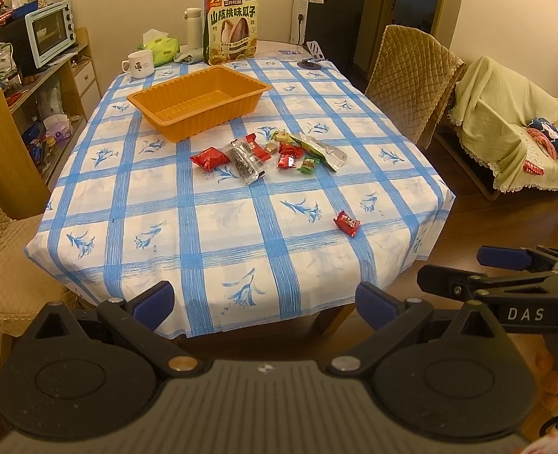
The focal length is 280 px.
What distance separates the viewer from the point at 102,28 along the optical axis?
1.038m

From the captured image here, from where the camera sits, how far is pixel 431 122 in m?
0.972

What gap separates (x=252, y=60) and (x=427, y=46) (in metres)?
0.703

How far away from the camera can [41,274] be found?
0.607m

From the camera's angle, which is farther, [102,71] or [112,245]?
[102,71]

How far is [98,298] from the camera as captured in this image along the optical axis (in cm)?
34.4

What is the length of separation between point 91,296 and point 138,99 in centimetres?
44.4

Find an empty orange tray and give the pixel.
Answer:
[198,103]

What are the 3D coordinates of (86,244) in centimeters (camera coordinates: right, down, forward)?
(-28.9, 3.0, 34.8)

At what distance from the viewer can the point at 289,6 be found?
4.020 ft

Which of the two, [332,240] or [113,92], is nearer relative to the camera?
[332,240]

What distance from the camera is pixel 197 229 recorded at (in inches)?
15.25

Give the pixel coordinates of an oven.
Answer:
(44, 32)

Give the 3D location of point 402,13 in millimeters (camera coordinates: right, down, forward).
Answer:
(1881, -3105, 2900)

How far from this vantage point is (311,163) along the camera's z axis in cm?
48.3

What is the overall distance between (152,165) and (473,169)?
2.244 meters

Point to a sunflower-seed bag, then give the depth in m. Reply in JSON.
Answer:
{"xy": [232, 28], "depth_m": 0.736}

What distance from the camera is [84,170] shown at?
44.6 cm

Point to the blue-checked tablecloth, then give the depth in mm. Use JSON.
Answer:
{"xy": [198, 222], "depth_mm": 395}

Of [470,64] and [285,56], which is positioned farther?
[470,64]

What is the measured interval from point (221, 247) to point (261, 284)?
3.02 inches
